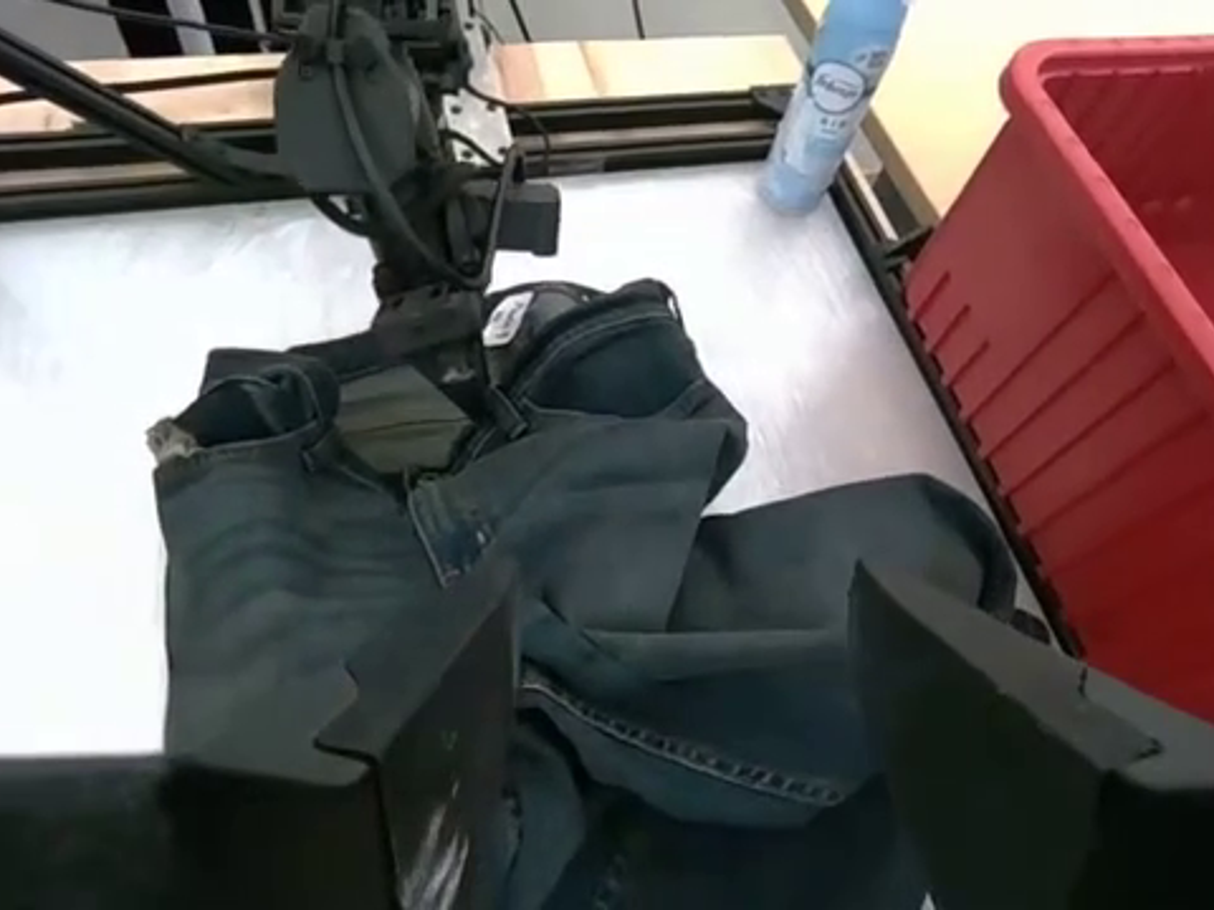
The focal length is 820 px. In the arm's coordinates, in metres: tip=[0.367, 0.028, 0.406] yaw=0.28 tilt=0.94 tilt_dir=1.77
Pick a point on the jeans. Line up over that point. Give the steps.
Jeans: pixel (694, 759)
Going straight down, the gripper lands at: (543, 890)
Offset right in the image ≈ 0.068 m
Offset up in the image ≈ 0.050 m
Image right, in the arm's axes = (cos(yaw), sin(yaw)) = (cos(0.28), sin(0.28)) = (0.961, 0.276)
Image up, in the arm's axes = (-sin(yaw), cos(yaw)) = (-0.276, 0.961)
Move = offset right × image right + offset up × image up = 0.068 × (0.961, 0.276) + 0.050 × (-0.276, 0.961) = (0.052, 0.067) m
Target = tip + move = (0.367, 0.028) + (0.052, 0.067) = (0.419, 0.095) m
Distance to move = √(0.052² + 0.067²) = 0.085 m
Lined up before the move (within 0.02 m)? 0.085 ≥ 0.02, so no
